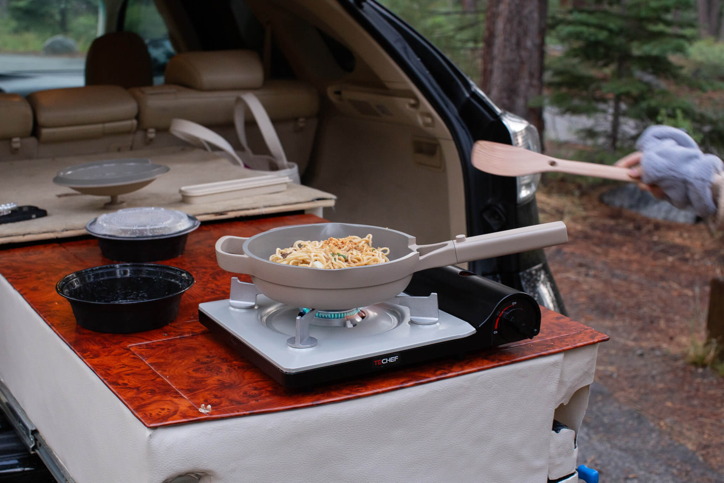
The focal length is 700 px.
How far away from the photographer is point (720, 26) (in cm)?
1697

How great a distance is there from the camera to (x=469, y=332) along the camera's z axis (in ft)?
3.93

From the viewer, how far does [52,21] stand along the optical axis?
303cm

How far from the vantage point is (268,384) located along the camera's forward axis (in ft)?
3.71

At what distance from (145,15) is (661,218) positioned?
14.2 feet

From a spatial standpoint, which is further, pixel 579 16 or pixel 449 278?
pixel 579 16

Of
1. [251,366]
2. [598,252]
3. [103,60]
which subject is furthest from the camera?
[598,252]

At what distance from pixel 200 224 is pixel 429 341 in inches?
44.1

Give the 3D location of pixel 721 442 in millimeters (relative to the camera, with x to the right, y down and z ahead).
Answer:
(1402, 783, 2713)

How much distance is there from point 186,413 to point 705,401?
2.72 meters

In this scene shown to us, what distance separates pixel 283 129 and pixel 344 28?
32.1 inches

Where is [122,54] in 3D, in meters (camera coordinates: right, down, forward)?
(-1.13, -0.88, 3.27)

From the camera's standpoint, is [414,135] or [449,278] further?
[414,135]

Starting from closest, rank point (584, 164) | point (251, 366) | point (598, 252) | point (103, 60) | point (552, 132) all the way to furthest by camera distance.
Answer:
1. point (251, 366)
2. point (584, 164)
3. point (103, 60)
4. point (598, 252)
5. point (552, 132)

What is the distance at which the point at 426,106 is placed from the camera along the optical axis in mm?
2377

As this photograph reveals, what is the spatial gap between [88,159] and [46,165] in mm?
151

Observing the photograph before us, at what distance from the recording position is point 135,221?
1.73 meters

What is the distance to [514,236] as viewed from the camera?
118cm

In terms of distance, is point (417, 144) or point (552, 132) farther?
point (552, 132)

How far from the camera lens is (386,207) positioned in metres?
2.86

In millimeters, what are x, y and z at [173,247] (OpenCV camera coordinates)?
(-473, 16, 1740)

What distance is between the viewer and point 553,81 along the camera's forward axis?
20.9ft

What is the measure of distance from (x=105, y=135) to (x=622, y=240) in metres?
3.96
